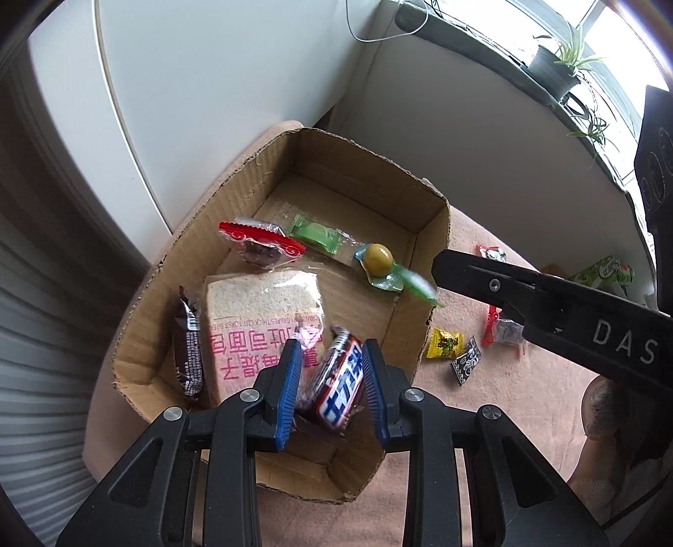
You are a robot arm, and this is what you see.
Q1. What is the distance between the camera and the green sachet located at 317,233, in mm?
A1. Close to 228 mm.

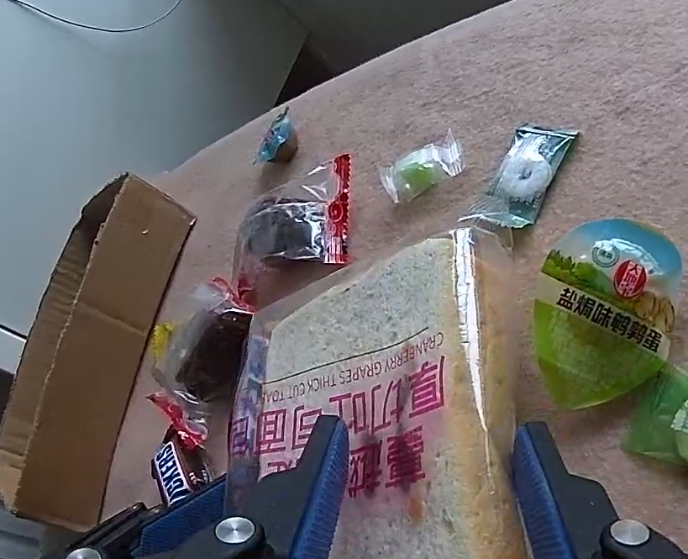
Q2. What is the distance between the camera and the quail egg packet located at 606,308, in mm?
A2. Close to 116 mm.

